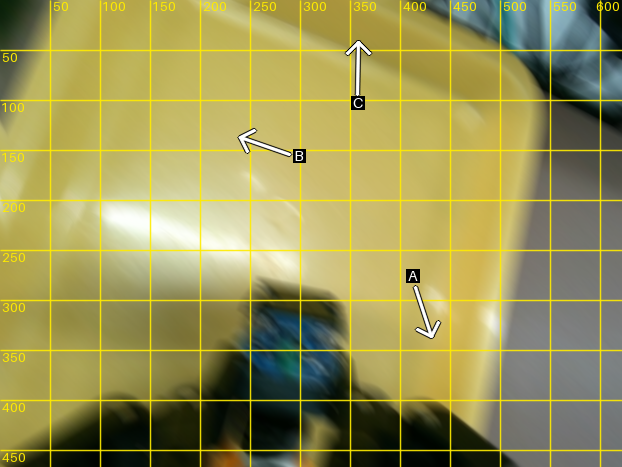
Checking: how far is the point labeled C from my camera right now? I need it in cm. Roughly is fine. 23 centimeters
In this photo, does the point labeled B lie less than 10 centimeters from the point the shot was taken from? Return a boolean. false
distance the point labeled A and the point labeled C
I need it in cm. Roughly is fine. 19 centimeters
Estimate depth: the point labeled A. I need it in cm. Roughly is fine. 23 centimeters
